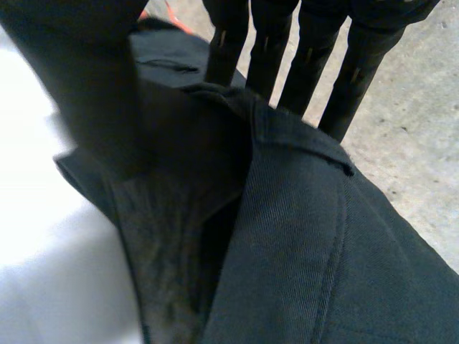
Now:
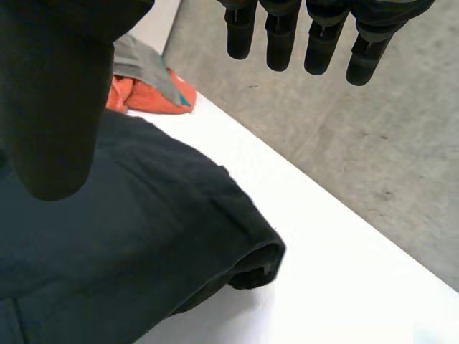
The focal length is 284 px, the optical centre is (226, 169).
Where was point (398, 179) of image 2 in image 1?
[409, 179]
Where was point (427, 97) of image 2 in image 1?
out of view
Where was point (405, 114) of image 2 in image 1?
[436, 106]
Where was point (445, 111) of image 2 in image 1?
out of view
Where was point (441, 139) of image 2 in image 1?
out of view
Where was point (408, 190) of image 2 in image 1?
[417, 193]
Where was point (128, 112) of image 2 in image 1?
hidden
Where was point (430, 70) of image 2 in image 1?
out of view
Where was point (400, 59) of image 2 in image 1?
[447, 38]
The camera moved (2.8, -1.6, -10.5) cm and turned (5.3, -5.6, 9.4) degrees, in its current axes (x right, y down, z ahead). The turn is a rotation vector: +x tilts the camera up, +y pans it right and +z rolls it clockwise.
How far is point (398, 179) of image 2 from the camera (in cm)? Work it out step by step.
In image 1: (409, 179)
Lens distortion: small
With the camera's turn undone = (409, 179) rotated by (-5.3, 5.6, -9.4) degrees = (453, 172)
Disparity in x = 453 − 398 = 55 px
Pixels from centre = 453 − 226 = 227 px
Depth = (focal length × move right − pixels from centre × move ahead) ÷ disparity = (284 × 2.8 − 227 × (-10.5)) ÷ 55 = (795.2 − (-2383.5)) ÷ 55 = 3178.7 ÷ 55 = 57.8 cm
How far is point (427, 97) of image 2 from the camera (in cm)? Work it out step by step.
In image 1: out of view, so can't triangulate
Estimated depth ≈ 53.2 cm
